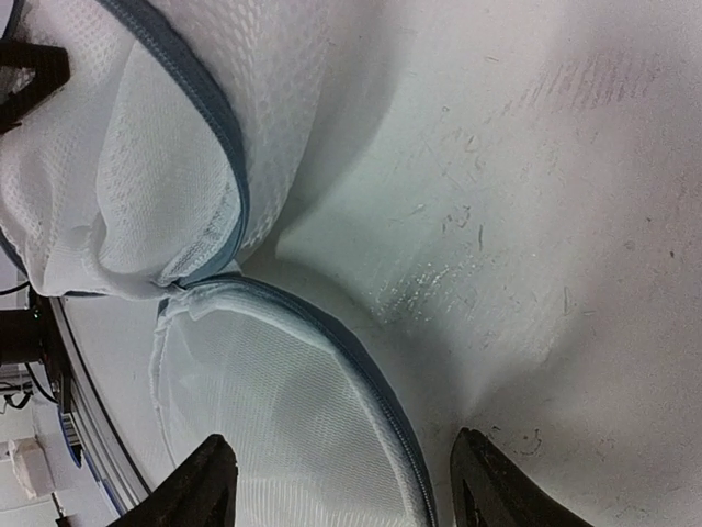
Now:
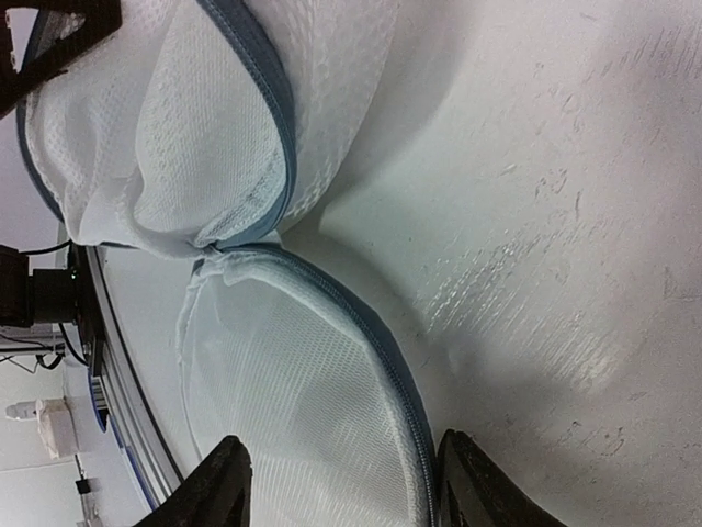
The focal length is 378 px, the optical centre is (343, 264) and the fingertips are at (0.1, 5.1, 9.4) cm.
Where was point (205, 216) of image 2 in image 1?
[167, 255]
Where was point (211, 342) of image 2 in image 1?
[185, 378]
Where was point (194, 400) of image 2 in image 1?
[176, 438]
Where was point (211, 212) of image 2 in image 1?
[172, 250]
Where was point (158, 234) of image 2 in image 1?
[124, 276]
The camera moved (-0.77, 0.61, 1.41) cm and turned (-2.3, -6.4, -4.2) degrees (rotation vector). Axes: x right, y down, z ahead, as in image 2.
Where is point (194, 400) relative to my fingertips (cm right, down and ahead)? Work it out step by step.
Same point in image 1: (176, 438)
Lens distortion: too large to triangulate
Depth ≈ 17.2 cm
Right of the camera ≈ -7.5 cm
Down from the camera ≈ 6.8 cm
Offset = (right, down, depth) − fingertips = (-7.5, 6.8, 17.2) − (0.1, 5.1, 9.4) = (-7.6, 1.7, 7.8) cm
Is that point where the fingertips would close? no
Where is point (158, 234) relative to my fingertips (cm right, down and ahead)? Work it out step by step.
Same point in image 1: (124, 276)
Lens distortion: too large to triangulate
Depth ≈ 11.8 cm
Right of the camera ≈ -6.3 cm
Down from the camera ≈ -1.0 cm
Offset = (right, down, depth) − fingertips = (-6.3, -1.0, 11.8) − (0.1, 5.1, 9.4) = (-6.4, -6.1, 2.4) cm
Is that point where the fingertips would close? no
